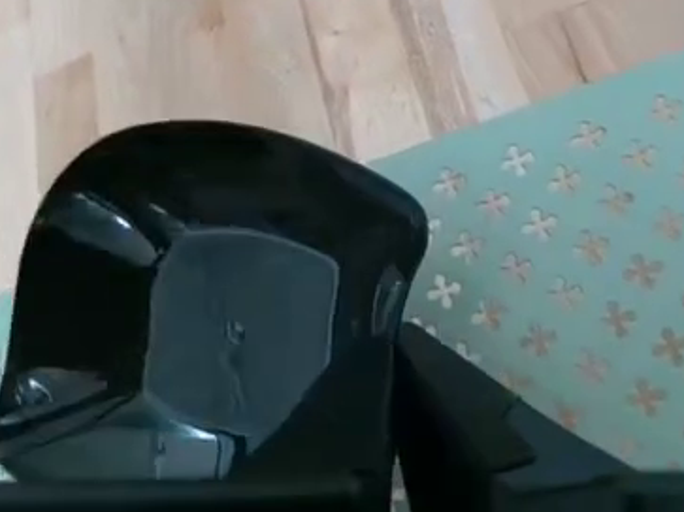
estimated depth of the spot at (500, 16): 30 centimetres
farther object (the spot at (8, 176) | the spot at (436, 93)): The spot at (8, 176)
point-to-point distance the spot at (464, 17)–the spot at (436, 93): 4 centimetres
